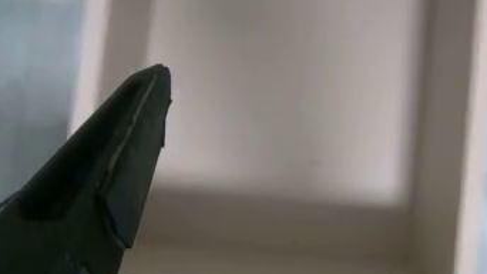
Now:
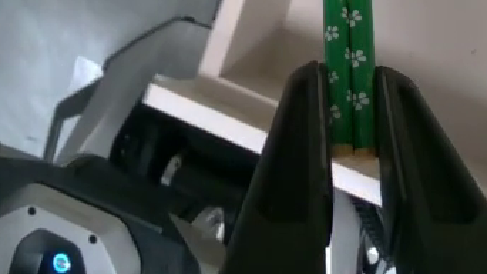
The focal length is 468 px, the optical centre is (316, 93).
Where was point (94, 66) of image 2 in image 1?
out of view
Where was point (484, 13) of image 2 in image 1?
[313, 124]
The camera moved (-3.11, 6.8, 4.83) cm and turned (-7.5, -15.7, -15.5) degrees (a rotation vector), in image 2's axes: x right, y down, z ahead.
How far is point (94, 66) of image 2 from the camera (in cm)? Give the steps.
Same point in image 1: out of view, so can't triangulate
Estimated depth ~ 101.9 cm
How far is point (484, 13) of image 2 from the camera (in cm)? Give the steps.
Same point in image 1: (313, 124)
Lens distortion: small
With the camera's turn undone = (313, 124) rotated by (7.5, 15.7, 15.5) degrees = (443, 79)
Shift in y = 79 - 13 = 66 px
Pixels from centre = 79 - 93 = -14 px
Depth = (focal length * move down - pixels from centre * move ahead) / shift = (468 * 6.8 - (-14) * 4.83) / 66 = (3182.4 - (-67.62)) / 66 = 3250.02 / 66 = 49.2 cm
